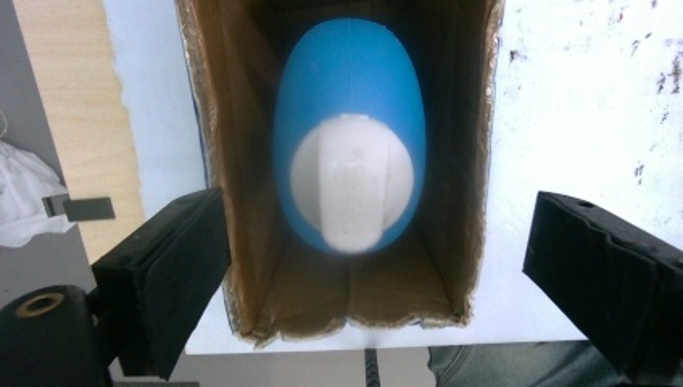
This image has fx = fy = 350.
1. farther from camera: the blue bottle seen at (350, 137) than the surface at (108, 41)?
No.
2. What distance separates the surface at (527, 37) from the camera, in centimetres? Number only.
25.7
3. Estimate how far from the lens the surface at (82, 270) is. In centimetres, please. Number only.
108.2
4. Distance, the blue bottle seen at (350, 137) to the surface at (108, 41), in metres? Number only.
0.295
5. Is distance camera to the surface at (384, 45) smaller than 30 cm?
Yes.
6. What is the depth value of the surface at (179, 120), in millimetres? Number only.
285
